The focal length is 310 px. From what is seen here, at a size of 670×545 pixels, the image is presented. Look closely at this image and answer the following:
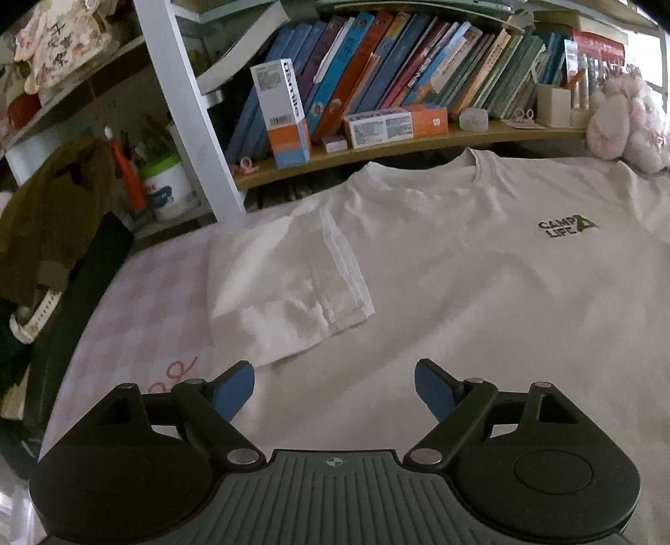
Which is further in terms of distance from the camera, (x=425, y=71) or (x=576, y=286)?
(x=425, y=71)

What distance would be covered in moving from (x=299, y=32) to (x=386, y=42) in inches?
4.95

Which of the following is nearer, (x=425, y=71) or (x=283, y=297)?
(x=283, y=297)

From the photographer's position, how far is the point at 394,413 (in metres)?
0.165

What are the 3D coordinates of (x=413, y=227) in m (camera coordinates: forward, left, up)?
(0.292, -0.074, 0.060)

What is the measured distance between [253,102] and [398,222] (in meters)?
0.284

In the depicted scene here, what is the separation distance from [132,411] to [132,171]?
434 mm

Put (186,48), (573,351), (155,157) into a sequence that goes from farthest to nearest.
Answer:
(155,157), (186,48), (573,351)

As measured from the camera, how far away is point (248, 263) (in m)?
0.286

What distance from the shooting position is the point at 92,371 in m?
0.241

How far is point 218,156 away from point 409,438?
0.368 m

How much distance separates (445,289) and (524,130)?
371mm

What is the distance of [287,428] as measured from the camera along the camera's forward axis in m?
0.170

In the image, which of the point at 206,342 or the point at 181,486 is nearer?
the point at 181,486

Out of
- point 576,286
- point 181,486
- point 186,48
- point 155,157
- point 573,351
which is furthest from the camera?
point 155,157

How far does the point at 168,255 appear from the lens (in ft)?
1.229

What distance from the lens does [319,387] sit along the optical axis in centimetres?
18.7

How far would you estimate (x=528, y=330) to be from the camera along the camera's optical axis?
18.1cm

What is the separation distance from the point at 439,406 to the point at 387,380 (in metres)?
0.074

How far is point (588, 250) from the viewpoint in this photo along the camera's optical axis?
218mm

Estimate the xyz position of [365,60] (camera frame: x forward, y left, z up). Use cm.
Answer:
(35.9, -4.2, 32.8)

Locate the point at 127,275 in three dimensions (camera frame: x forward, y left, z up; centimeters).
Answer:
(36.6, 28.8, 2.0)

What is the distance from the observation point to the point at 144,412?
7.1 centimetres
